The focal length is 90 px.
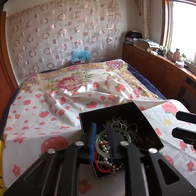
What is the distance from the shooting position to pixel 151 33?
134.2cm

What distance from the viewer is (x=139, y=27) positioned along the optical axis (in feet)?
4.835

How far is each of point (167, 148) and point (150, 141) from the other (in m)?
0.081

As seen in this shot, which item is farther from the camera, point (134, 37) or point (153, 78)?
point (134, 37)

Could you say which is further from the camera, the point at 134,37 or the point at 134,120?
the point at 134,37

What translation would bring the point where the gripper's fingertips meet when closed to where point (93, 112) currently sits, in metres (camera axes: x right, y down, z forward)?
(-0.013, -0.013, 0.056)

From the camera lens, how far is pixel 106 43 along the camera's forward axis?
1690mm

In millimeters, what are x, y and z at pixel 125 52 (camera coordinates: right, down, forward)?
(613, -1025, 1834)

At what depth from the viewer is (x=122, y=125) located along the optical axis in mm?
209

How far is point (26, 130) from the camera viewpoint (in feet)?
1.172

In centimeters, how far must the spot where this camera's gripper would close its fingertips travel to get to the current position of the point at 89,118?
6.5

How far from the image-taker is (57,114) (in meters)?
0.551

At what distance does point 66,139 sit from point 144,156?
179 mm

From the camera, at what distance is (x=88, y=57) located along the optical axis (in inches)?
67.08

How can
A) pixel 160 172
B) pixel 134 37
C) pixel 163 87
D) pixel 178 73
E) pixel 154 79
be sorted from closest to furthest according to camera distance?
pixel 160 172 → pixel 178 73 → pixel 163 87 → pixel 154 79 → pixel 134 37

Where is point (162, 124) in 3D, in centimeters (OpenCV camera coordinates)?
(18.6, 7.5, 21.3)

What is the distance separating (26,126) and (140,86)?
98.7cm

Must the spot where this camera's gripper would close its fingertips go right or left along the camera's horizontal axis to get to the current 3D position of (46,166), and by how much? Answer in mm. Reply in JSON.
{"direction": "left", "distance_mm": 43}

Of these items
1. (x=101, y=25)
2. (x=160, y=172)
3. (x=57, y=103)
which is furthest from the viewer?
(x=101, y=25)

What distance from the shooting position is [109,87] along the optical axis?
0.739 m

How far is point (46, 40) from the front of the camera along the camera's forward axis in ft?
4.200

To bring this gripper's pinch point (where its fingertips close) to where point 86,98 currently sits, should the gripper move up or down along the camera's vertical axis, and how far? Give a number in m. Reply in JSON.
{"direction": "up", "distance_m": 0.035}

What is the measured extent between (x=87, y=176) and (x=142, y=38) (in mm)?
2218

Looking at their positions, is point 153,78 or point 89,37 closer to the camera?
point 153,78

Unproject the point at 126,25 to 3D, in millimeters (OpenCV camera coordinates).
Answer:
(604, -1624, 1523)

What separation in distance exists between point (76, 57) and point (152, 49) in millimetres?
1423

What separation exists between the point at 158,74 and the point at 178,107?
120.5 centimetres
